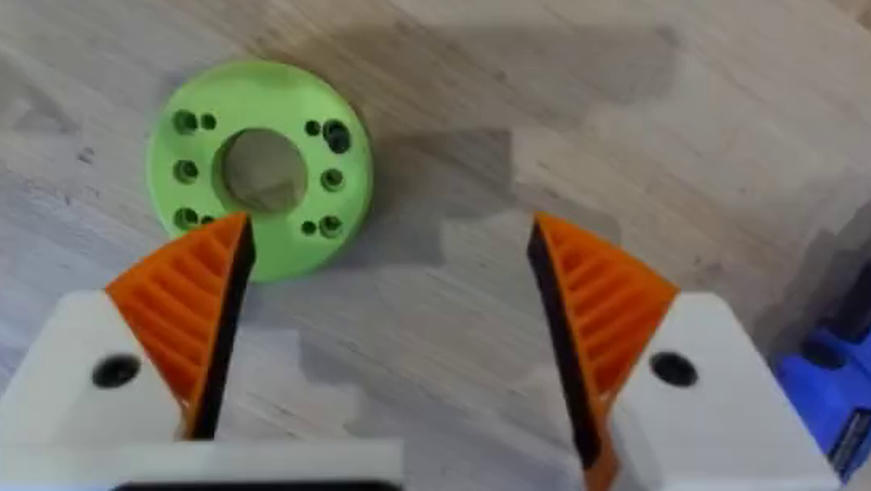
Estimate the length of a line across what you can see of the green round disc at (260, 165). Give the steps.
Physical size ≈ 8.6 cm
Opposite edges: (163, 113), (361, 220)
Size in pixels = √((361 - 163)² + (220 - 113)²) = 225 px
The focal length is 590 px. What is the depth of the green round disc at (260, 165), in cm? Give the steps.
Distance = focal length · physical size / size in pixels = 590 · 8.6 / 225 = 22.6 cm
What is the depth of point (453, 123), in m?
0.25
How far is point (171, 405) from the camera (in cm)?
13.7
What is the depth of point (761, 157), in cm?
25.6
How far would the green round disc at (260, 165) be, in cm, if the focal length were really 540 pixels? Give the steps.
Distance = focal length · physical size / size in pixels = 540 · 8.6 / 225 = 20.6 cm
